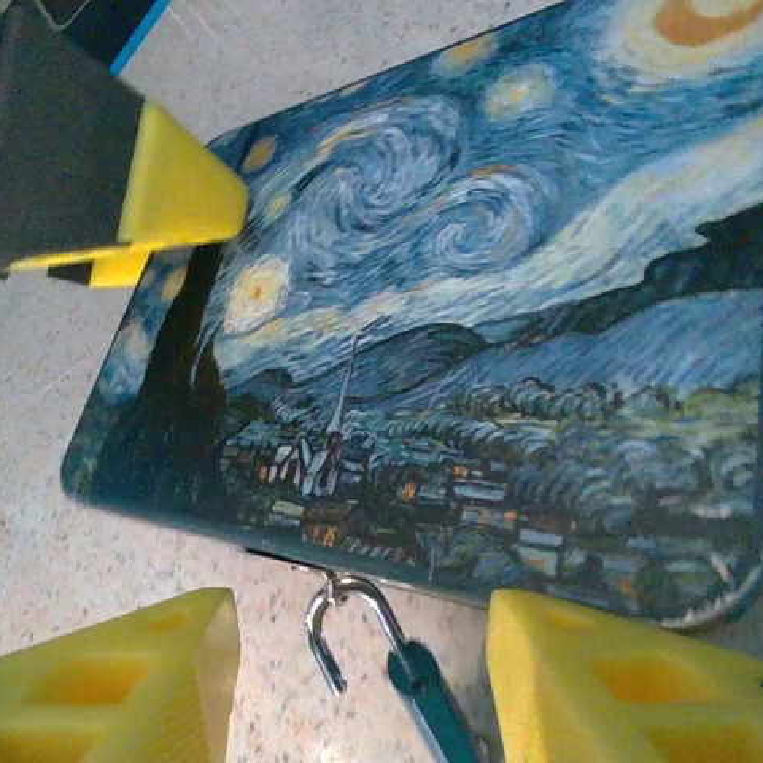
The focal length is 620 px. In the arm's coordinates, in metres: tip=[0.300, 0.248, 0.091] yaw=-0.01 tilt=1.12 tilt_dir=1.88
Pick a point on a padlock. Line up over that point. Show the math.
Padlock: at (418, 687)
Spot straight below the gripper: (394, 629)
Gap right in the picture ≈ -0.021 m (measured parallel to the ground, though from here the point appears right of the landing spot)
Gap up in the picture ≈ -0.002 m
Picture right, in the arm's axes = (cos(yaw), sin(yaw)) = (cos(-0.01), sin(-0.01)) = (1.000, -0.010)
Picture up, in the arm's axes = (-sin(yaw), cos(yaw)) = (0.010, 1.000)
Move = gap right × picture right + gap up × picture up = -0.021 × (1.000, -0.010) + (-0.002) × (0.010, 1.000) = (-0.021, -0.002) m
Target = tip + move = (0.300, 0.248) + (-0.021, -0.002) = (0.279, 0.246) m
Length of the move = √((-0.021)² + (-0.002)²) = 0.021 m
Lined up already (within 0.02 m)? 0.021 ≥ 0.02, so no
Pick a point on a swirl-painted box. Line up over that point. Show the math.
Swirl-painted box: at (511, 318)
Spot straight below the gripper: (394, 629)
Gap right in the picture ≈ 0.028 m
Gap up in the picture ≈ 0.049 m
Picture right, in the arm's axes = (cos(yaw), sin(yaw)) = (cos(-0.01), sin(-0.01)) = (1.000, -0.010)
Picture up, in the arm's axes = (-sin(yaw), cos(yaw)) = (0.010, 1.000)
Move = gap right × picture right + gap up × picture up = 0.028 × (1.000, -0.010) + 0.049 × (0.010, 1.000) = (0.028, 0.049) m
Target = tip + move = (0.300, 0.248) + (0.028, 0.049) = (0.328, 0.297) m
Length of the move = √(0.028² + 0.049²) = 0.056 m
Lined up already (within 0.02 m)? 0.056 ≥ 0.02, so no
